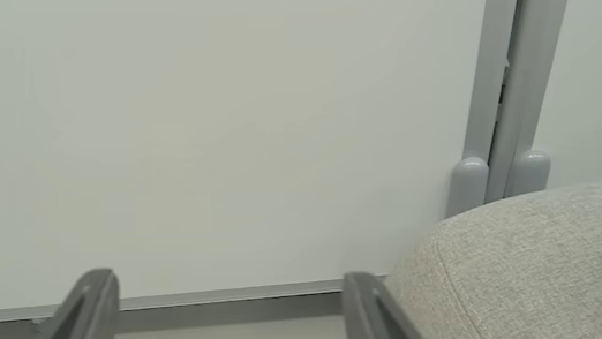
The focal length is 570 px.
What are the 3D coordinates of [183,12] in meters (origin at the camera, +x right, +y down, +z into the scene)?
(-0.112, -0.149, 0.547)

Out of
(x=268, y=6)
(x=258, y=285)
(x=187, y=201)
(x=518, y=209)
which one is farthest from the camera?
(x=258, y=285)

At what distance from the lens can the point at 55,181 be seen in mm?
601

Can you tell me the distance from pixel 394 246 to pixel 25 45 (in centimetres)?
47.1

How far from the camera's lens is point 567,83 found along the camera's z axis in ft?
2.110

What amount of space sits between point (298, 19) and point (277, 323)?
0.399 meters

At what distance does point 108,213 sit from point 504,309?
460mm

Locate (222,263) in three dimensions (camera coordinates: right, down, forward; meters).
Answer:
(-0.096, 0.116, 0.683)

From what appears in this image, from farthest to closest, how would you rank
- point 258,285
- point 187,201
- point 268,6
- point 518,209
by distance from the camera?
point 258,285 > point 187,201 > point 268,6 > point 518,209

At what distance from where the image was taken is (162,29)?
55.1 cm

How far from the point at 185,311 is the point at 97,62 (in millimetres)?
384

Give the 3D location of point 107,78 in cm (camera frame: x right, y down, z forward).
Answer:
(-19.4, -9.2, 56.2)

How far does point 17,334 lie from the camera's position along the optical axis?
0.732m

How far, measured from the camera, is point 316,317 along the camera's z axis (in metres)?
0.764

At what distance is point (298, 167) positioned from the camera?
2.097 ft

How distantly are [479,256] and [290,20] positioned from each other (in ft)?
1.033

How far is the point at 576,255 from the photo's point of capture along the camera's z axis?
1.064 feet

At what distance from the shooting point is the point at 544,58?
0.627 metres

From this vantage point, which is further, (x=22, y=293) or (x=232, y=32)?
(x=22, y=293)

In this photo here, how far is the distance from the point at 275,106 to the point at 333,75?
66 millimetres

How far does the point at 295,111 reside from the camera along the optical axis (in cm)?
61.0

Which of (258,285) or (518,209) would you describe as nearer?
(518,209)
